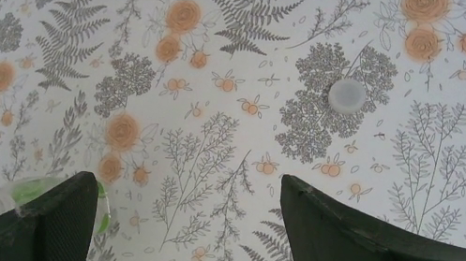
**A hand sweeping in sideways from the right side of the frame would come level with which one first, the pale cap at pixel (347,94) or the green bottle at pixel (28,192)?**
The pale cap.

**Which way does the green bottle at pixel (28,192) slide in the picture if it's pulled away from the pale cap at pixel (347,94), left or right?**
Left.

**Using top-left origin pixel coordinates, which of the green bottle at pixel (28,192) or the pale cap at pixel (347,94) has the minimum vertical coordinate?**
The pale cap.

